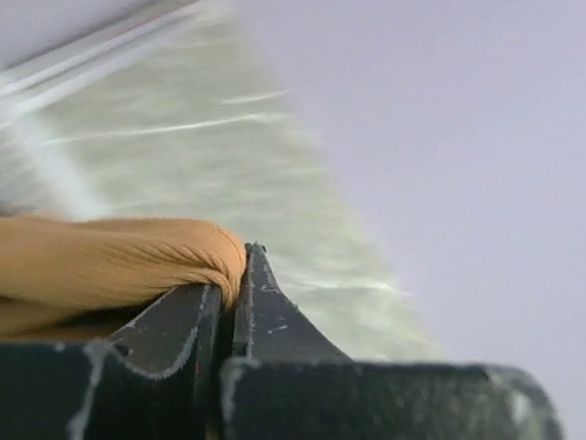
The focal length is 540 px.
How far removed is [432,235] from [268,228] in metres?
0.22

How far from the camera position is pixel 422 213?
27.25 inches

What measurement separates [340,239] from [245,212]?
0.536ft

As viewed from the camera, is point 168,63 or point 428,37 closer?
point 428,37

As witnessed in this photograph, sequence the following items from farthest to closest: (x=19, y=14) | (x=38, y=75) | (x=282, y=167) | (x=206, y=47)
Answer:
(x=282, y=167)
(x=206, y=47)
(x=38, y=75)
(x=19, y=14)

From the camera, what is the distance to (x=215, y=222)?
0.60 metres

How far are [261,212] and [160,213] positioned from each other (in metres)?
0.14

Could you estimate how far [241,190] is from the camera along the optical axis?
24.87 inches

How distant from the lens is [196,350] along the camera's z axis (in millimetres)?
77

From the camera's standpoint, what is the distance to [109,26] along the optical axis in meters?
0.57

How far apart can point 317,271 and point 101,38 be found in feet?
1.24

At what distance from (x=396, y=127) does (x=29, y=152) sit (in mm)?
418

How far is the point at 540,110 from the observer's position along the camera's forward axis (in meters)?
0.54

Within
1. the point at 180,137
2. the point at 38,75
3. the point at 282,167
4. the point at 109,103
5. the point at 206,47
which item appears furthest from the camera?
the point at 282,167

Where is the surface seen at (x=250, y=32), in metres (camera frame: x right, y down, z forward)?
(-0.054, -0.241, 0.671)

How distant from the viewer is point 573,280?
63.3cm

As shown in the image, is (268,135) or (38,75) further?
(268,135)

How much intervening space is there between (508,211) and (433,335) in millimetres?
259

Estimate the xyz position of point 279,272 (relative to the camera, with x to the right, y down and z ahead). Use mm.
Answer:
(-17, 62, 646)

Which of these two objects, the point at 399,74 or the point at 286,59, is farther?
the point at 286,59

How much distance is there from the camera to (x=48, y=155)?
379 mm

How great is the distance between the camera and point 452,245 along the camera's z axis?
0.70 metres

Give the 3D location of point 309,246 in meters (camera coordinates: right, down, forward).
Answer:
(0.020, 0.033, 0.689)
